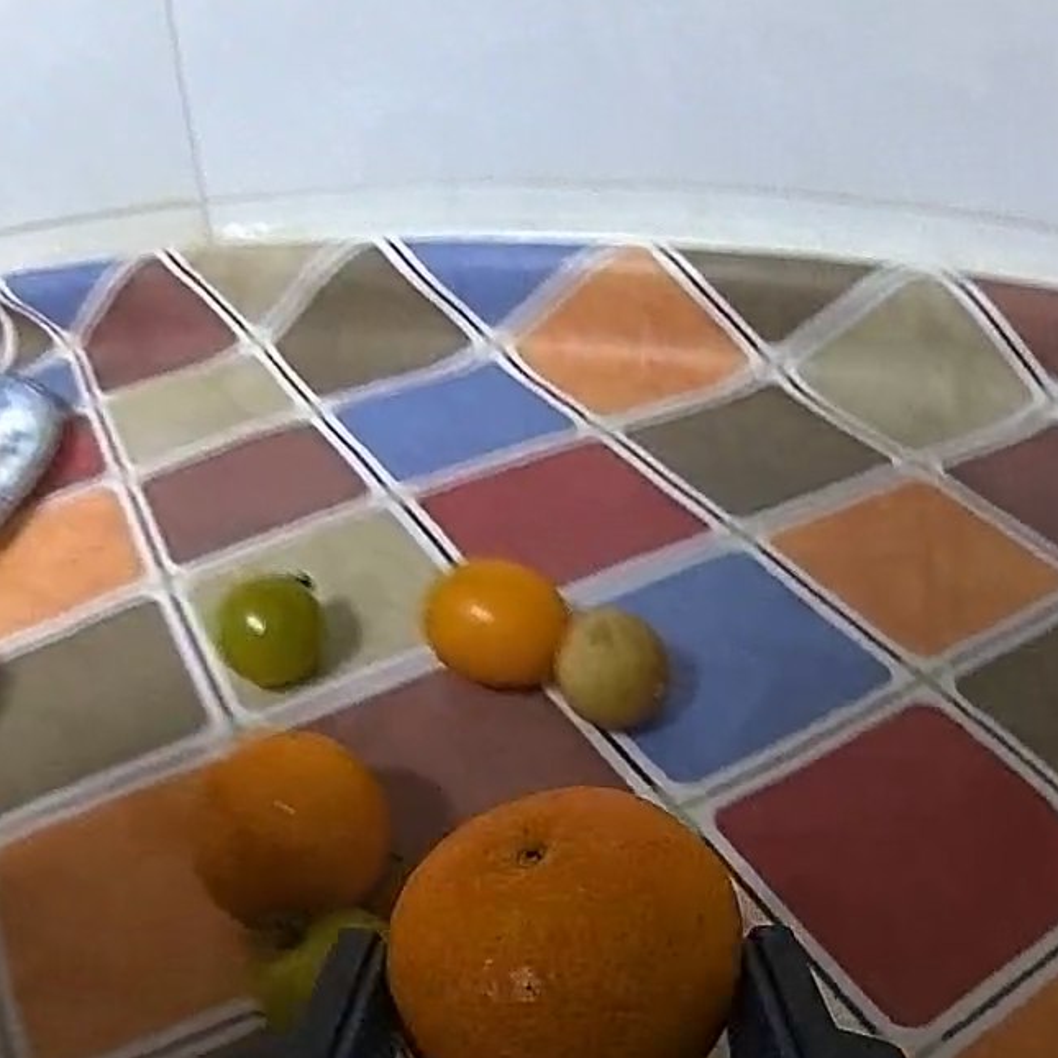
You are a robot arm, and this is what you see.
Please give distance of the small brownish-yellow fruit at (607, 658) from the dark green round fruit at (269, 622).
Around 8.5 cm.

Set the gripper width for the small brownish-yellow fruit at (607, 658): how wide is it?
Around 2.6 cm.

